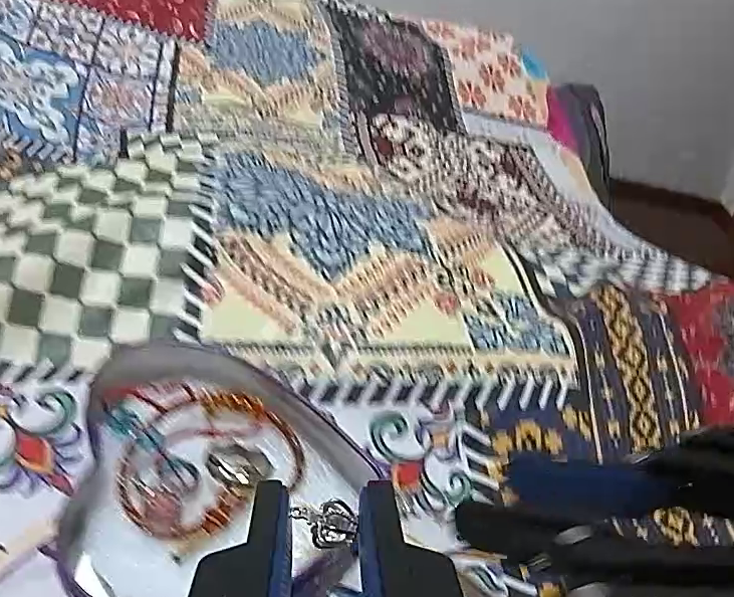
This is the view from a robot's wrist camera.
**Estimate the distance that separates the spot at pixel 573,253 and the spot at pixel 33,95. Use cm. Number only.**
45.0

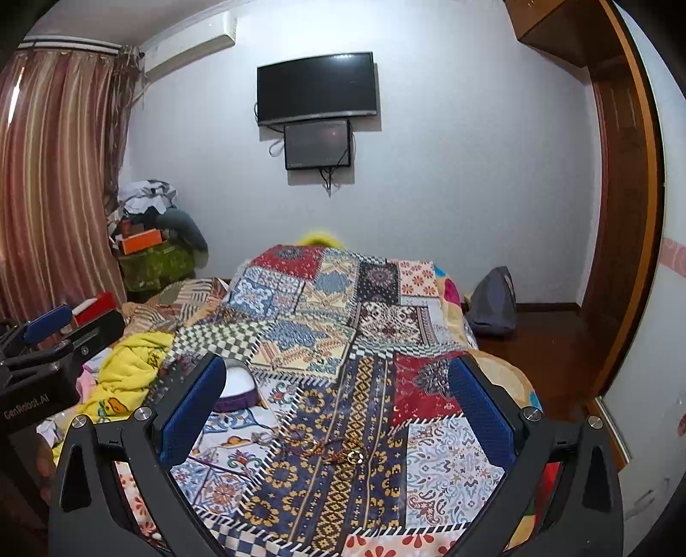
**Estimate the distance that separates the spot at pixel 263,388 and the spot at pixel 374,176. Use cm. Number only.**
139.1

